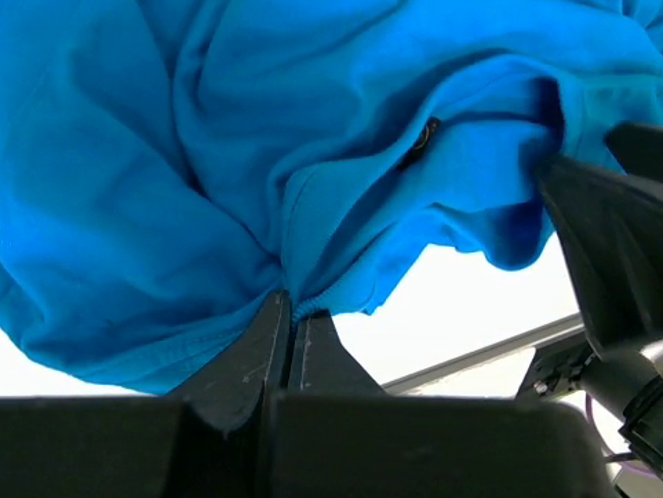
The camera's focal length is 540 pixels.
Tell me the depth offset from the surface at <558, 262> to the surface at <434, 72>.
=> approx. -242 millimetres
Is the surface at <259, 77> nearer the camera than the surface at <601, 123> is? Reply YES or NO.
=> YES
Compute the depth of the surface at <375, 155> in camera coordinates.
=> approx. 182 millimetres
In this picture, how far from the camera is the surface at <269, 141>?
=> approx. 177 millimetres
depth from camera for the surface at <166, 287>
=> approx. 173 millimetres
